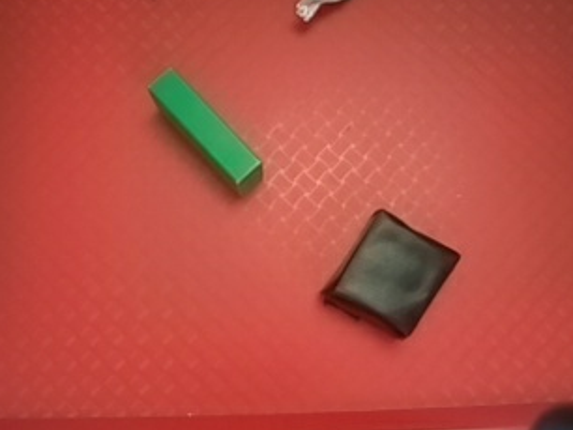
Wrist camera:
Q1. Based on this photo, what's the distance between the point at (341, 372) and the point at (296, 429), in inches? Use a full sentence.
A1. Measured point to point, the point at (341, 372) and the point at (296, 429) are 1.3 inches apart.

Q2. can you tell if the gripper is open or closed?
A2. no, the gripper's jaws can't be clearly seen in this photo.

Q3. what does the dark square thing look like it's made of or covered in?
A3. it looks like smooth black leather or a shiny plastic.

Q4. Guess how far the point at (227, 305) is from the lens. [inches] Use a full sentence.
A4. The z-distance from the camera to the point at (227, 305) is 11.6 inches.

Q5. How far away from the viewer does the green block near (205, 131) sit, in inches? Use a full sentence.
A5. The green block near (205, 131) has a depth from the camera of 11.4 inches.

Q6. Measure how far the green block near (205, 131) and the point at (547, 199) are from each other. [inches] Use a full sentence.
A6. Measured in 3D, the distance from the green block near (205, 131) to the point at (547, 199) is 6.8 inches.

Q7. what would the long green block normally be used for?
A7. stacking or building

